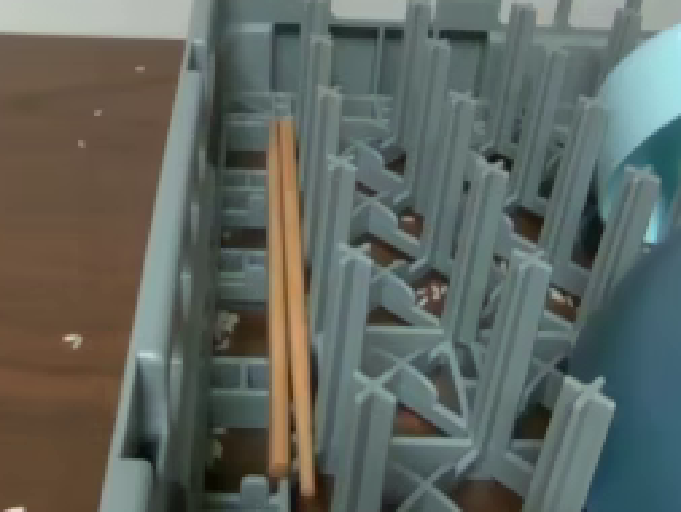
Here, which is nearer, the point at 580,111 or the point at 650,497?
the point at 650,497

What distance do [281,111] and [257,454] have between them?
234 mm

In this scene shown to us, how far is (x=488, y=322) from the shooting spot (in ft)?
1.16

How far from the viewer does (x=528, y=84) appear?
459 millimetres

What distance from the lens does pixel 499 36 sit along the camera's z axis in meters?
0.49

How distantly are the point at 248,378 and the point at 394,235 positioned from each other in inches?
4.44

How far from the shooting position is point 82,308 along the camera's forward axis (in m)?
0.37

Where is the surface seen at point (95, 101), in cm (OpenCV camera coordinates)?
(-15.1, -9.5, 51.7)

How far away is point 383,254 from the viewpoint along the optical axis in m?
0.41

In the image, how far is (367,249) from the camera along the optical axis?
37.7 cm

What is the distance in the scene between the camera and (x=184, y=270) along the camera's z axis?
26.0 cm

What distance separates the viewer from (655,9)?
0.53 meters

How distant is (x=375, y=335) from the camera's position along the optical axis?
343 millimetres

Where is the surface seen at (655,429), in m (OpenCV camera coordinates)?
(0.075, 0.041, 0.224)

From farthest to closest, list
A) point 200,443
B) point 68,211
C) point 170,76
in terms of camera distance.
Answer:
point 170,76, point 68,211, point 200,443

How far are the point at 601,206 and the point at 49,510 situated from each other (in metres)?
0.24

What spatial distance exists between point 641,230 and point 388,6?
23.5 cm

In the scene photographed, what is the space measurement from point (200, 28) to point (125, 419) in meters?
0.23

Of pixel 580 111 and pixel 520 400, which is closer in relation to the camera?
pixel 520 400

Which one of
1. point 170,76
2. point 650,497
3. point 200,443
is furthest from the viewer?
point 170,76

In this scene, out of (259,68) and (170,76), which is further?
(170,76)

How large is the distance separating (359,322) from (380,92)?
10.52 inches

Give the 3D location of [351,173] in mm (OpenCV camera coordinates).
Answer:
(3, -29, 299)
